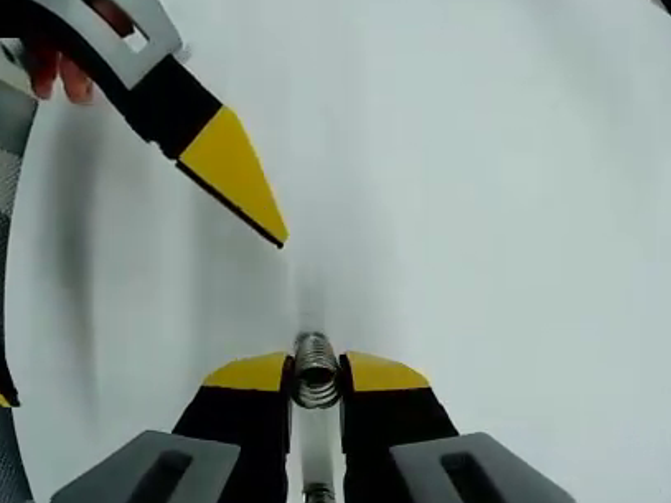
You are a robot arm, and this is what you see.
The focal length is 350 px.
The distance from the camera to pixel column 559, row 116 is 20.9 cm.
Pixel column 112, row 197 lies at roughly 16.6 cm from the camera.
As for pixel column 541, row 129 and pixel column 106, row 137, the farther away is pixel column 541, row 129.
